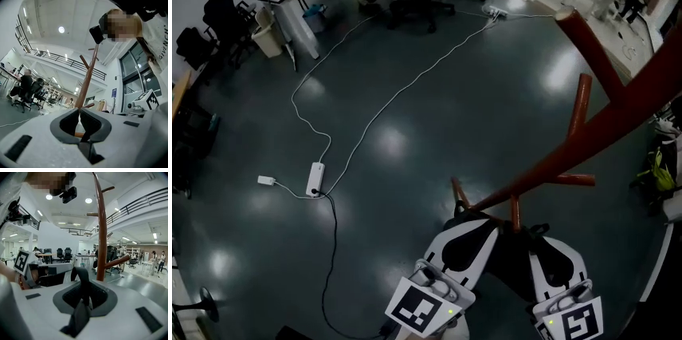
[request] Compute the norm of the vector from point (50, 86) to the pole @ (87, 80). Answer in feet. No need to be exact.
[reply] 11 ft
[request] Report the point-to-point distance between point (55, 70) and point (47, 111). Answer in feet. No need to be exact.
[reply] 9 ft
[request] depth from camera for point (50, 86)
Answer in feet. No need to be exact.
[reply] 10 ft
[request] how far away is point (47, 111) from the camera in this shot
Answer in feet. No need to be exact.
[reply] 7 ft
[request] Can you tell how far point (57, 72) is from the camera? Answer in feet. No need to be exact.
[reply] 12 ft
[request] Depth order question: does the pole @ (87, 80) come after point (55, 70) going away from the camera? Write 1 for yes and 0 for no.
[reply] 0
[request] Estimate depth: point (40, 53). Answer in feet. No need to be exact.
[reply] 10 ft
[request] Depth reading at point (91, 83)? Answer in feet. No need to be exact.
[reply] 11 ft
